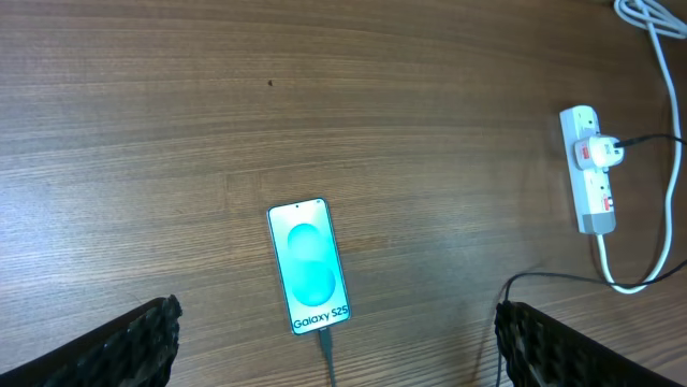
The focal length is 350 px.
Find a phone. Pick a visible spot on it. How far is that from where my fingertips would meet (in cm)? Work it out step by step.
Where the fingertips would meet: pixel (341, 317), depth ~ 9.5 cm
Phone: pixel (302, 229), depth ~ 39.9 cm
Forward = object depth - fingertip depth = 39.9 - 9.5 = 30.4 cm
Right of the fingertips ~ -4.8 cm
Down from the fingertips ~ 0.6 cm
Straight-line distance = sqrt(forward**2 + right**2 + down**2) = sqrt(30.4**2 + (-4.8)**2 + 0.6**2) = 30.8 cm
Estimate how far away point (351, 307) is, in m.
0.413
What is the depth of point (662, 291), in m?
0.595
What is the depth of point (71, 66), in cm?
35.2
